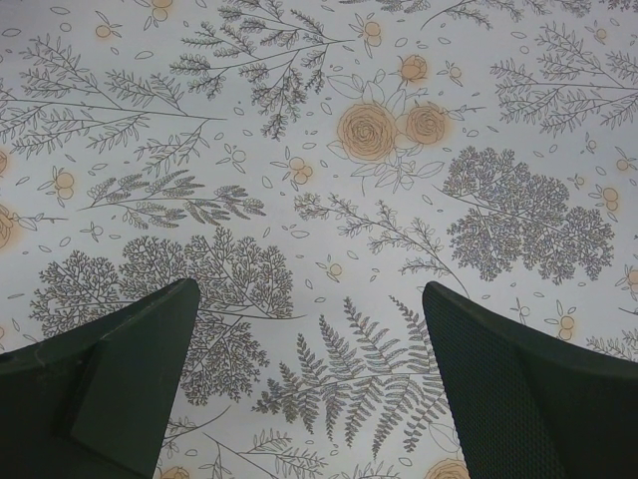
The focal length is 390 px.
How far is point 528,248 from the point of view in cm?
26.3

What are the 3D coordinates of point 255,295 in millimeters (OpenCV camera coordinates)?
(-34, 33, 243)

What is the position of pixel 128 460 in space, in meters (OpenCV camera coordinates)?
(-0.046, 0.054, 0.096)

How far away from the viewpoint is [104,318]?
0.102 metres

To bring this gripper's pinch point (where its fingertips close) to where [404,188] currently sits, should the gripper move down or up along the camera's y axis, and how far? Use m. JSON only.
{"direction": "up", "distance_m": 0.054}

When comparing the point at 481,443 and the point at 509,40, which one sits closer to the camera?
the point at 481,443

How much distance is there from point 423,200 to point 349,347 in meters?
0.107

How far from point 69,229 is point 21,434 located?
0.667 feet

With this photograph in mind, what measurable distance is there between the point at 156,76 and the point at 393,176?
0.164m

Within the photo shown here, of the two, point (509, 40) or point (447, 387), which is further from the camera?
point (509, 40)

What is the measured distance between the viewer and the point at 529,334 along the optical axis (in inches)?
3.63

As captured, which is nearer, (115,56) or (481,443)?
(481,443)

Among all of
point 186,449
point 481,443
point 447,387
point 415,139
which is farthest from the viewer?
point 415,139

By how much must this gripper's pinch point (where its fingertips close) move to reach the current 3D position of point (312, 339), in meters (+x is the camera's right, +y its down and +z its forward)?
(0.002, 0.042, 0.095)

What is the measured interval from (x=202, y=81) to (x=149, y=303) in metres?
0.181

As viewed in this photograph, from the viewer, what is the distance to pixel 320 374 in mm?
243

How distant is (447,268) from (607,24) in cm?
21.7

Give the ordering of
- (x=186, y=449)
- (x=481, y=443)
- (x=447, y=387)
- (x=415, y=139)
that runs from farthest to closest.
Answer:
1. (x=415, y=139)
2. (x=186, y=449)
3. (x=447, y=387)
4. (x=481, y=443)

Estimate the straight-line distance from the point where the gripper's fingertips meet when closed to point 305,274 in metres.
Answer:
0.097

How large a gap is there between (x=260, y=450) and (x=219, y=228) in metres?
0.138

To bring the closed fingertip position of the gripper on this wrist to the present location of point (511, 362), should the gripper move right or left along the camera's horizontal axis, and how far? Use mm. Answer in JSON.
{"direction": "right", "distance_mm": 44}

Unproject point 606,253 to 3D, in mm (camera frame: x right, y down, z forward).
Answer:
(205, 7, 268)

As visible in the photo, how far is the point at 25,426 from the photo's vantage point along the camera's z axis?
62 millimetres

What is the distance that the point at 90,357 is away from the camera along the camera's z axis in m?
0.080

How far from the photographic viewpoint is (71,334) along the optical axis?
0.091 meters

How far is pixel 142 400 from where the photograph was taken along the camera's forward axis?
0.103 m

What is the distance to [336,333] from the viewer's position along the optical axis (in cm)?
24.6
